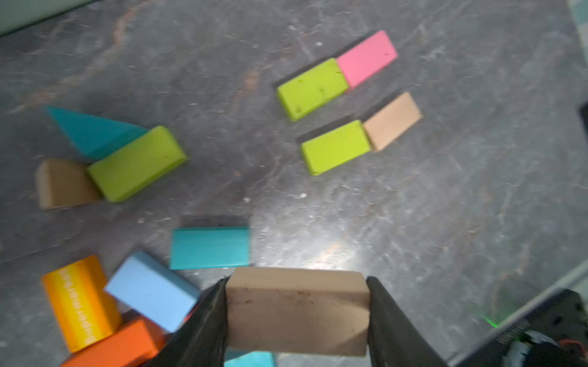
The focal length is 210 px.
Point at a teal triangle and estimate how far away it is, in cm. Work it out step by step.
Location: (92, 133)
Edge pixels: (89, 158), (98, 117)
Apparent size = √((98 - 89)² + (158 - 117)²) = 42 px
Physical size ≈ 2.7 cm
Depth = focal length × physical size / apparent size = 210 × 2.7 / 42 = 13.5 cm
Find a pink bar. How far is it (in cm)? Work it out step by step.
Location: (366, 59)
Edge pixels: (357, 44), (376, 72)
Apparent size = √((376 - 357)² + (72 - 44)²) = 34 px
Physical size ≈ 3.1 cm
Depth = focal length × physical size / apparent size = 210 × 3.1 / 34 = 19.1 cm
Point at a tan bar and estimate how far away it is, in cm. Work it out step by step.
Location: (393, 121)
Edge pixels: (381, 109), (401, 134)
Apparent size = √((401 - 381)² + (134 - 109)²) = 32 px
Physical size ≈ 3.0 cm
Depth = focal length × physical size / apparent size = 210 × 3.0 / 32 = 19.7 cm
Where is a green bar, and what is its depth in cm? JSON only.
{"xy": [311, 89], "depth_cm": 18.6}
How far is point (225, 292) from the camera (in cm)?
8.7
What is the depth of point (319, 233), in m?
0.198
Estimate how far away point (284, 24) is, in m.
0.199
